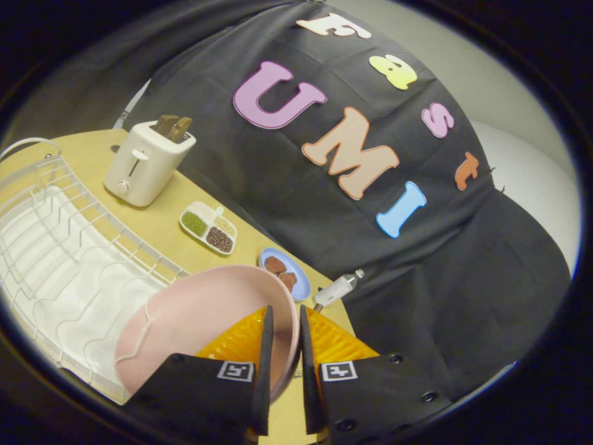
Q: Depth estimate for pixel (281, 236), please. (in cm) Number only.
A: 86.0
Q: Depth estimate for pixel (403, 101), please. (in cm) Number only.
A: 65.1
Q: Depth estimate for pixel (456, 220), please. (in cm) Number only.
A: 88.6
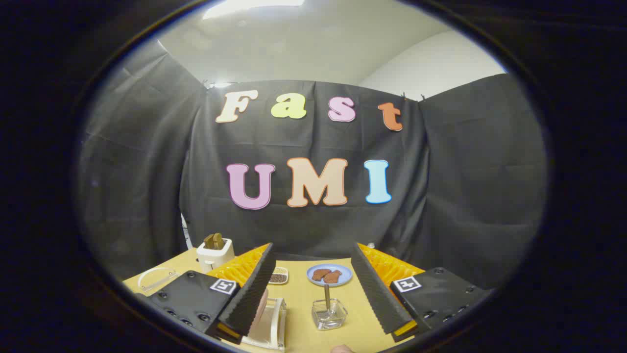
Q: Depth estimate for pixel (200, 138), please. (in cm) Number only.
A: 85.2
Q: Depth estimate for pixel (220, 162), please. (in cm) Number only.
A: 86.8
Q: Depth estimate for pixel (343, 77), please. (in cm) Number only.
A: 197.6
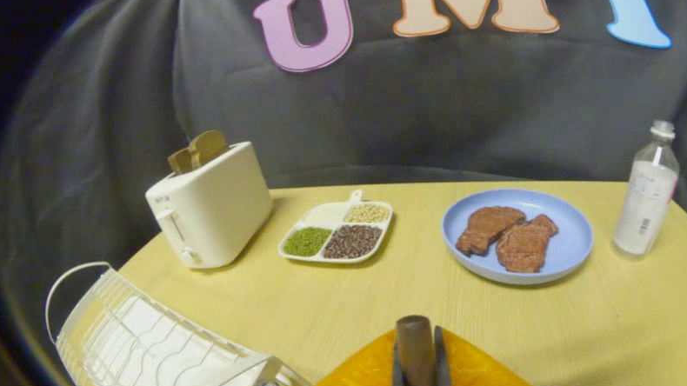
Q: Depth estimate for pixel (311, 86), please. (in cm) Number only.
A: 65.7
Q: Depth estimate for pixel (376, 336), please. (in cm) Number only.
A: 25.2
Q: Depth estimate for pixel (510, 315), please. (in cm) Number only.
A: 22.0
